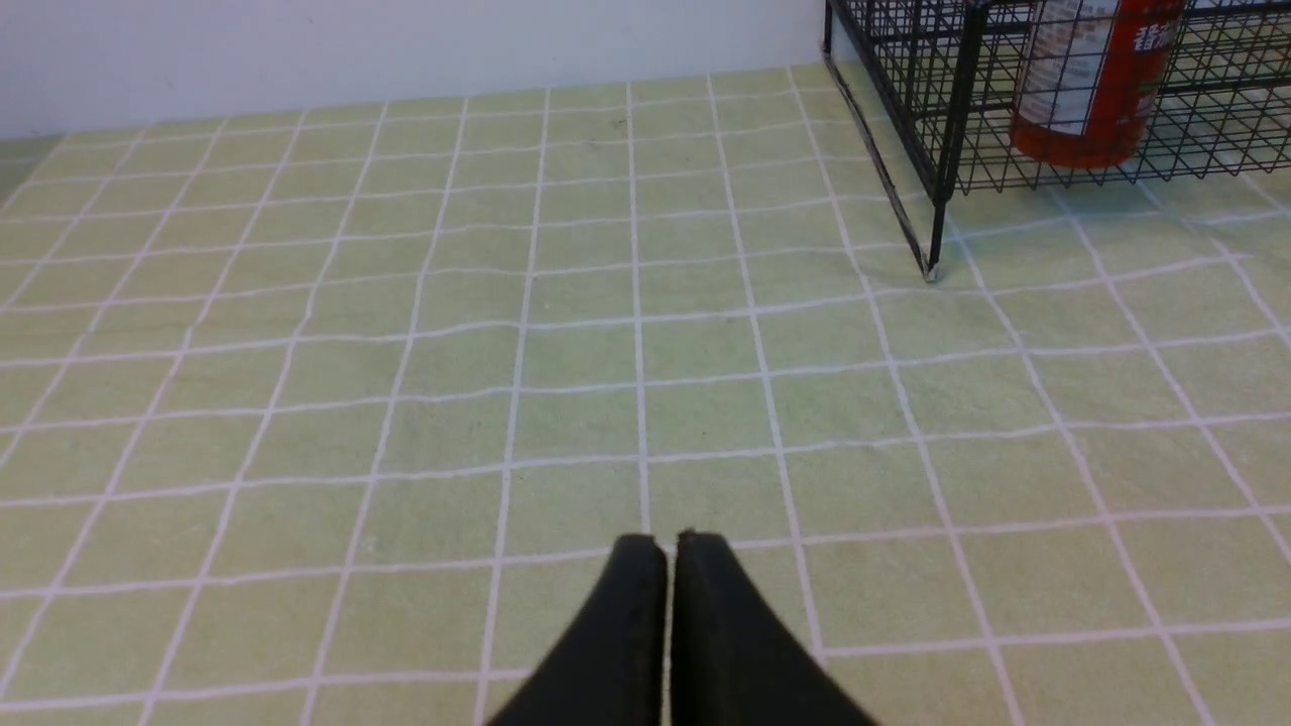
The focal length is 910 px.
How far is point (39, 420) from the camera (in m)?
0.36
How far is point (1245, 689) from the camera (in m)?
0.25
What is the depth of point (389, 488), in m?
0.32
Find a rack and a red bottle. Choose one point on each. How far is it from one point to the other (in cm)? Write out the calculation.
Rack: at (1198, 134), depth ≈ 46.8 cm
Red bottle: at (1100, 41), depth ≈ 34.9 cm
Difference in the image plane ≈ 10.8 cm
Depth difference = 46.8 − 34.9 = 11.9 cm
Total distance = √(difference in the image plane² + depth difference²) = √(10.8² + 11.9²) = 16.1 cm
